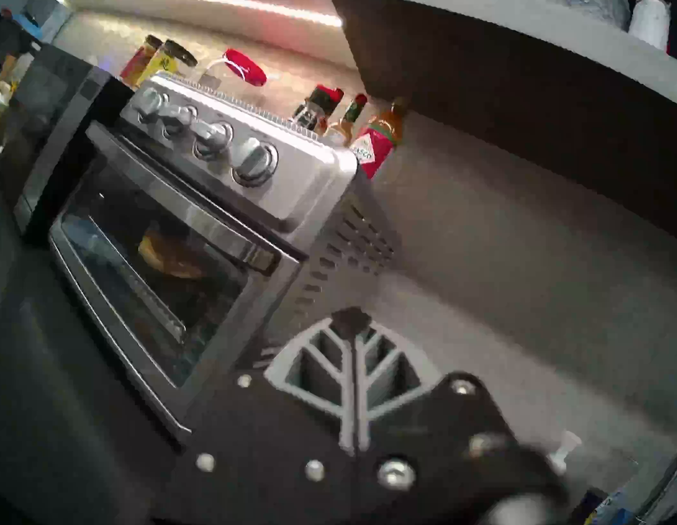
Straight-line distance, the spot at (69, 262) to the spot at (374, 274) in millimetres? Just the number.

423

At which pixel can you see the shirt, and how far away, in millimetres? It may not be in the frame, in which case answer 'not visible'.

not visible

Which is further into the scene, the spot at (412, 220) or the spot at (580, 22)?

spot at (412, 220)

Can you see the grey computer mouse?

no

